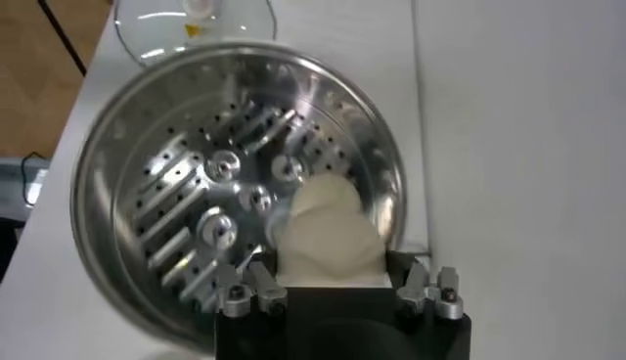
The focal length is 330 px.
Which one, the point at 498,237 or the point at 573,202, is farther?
the point at 498,237

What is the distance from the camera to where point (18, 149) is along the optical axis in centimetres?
117.5

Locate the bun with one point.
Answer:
[328,236]

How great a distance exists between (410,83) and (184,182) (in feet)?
1.628

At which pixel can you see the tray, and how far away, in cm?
(197,196), 34.8 cm

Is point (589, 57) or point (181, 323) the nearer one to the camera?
point (181, 323)

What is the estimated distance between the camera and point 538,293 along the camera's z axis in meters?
0.344

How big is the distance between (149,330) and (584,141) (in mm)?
424

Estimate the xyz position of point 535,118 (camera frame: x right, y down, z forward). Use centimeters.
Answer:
(25.6, -7.6, 37.7)

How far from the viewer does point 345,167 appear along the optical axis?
1.275 feet

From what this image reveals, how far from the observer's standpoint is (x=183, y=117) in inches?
14.71

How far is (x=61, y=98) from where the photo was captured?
126.9cm

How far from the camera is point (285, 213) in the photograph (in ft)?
1.176

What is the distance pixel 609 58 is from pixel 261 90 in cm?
35.5

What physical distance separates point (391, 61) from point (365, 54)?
57 mm

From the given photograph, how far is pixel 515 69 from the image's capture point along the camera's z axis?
41.8cm

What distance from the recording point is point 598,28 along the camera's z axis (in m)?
0.318

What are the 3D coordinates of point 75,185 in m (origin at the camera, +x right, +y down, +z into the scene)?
(-0.197, 0.001, 0.262)

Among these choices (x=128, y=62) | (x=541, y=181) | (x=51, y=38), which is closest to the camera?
(x=541, y=181)
